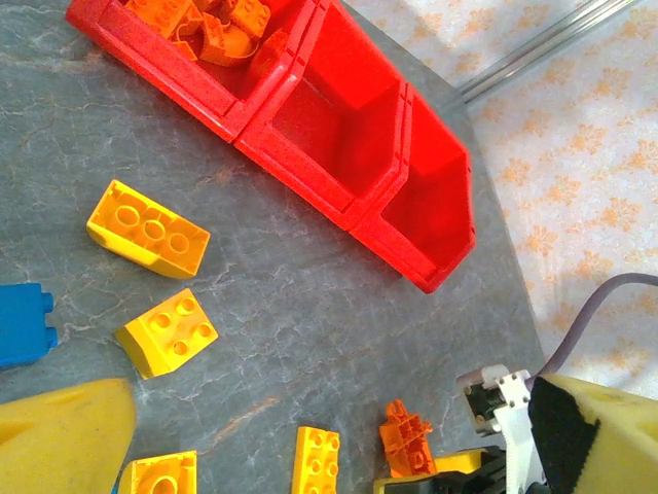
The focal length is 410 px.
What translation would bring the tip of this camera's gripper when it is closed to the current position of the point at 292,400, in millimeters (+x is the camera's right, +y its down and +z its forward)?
(-23, 73, 191)

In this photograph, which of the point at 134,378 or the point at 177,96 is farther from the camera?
the point at 177,96

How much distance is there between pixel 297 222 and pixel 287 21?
16.9 cm

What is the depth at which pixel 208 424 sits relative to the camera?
0.239 meters

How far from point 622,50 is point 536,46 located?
0.135m

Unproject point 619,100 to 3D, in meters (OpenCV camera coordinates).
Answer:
(0.480, -0.240, 0.651)

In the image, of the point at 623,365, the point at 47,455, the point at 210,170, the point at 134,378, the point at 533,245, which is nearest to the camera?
the point at 47,455

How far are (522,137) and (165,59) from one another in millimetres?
698

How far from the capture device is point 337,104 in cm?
44.3

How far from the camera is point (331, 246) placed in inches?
14.57

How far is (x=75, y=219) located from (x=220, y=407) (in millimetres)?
139

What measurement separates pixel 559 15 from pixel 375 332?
0.691 m

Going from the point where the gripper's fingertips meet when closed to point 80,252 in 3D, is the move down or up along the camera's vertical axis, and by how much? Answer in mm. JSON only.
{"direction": "up", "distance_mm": 32}

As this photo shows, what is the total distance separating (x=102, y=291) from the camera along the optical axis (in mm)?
223

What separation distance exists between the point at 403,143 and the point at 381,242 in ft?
0.297

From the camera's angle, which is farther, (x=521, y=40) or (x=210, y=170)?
(x=521, y=40)

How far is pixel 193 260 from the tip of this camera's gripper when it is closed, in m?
0.173

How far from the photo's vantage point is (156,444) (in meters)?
0.216

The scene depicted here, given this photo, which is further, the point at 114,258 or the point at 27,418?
the point at 114,258

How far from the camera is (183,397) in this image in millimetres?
234

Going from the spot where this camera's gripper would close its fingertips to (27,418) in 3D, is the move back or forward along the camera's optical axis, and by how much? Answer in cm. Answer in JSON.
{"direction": "back", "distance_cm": 1.9}

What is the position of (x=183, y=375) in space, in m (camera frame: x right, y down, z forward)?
(-0.083, 0.075, 0.238)

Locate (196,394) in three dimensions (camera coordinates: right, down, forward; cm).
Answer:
(-7.6, 8.7, 24.0)

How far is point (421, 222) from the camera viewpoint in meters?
0.456

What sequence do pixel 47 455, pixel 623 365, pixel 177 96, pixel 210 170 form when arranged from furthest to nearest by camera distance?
pixel 623 365, pixel 210 170, pixel 177 96, pixel 47 455

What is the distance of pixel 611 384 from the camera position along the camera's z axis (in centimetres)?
61.1

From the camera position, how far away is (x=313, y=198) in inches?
12.89
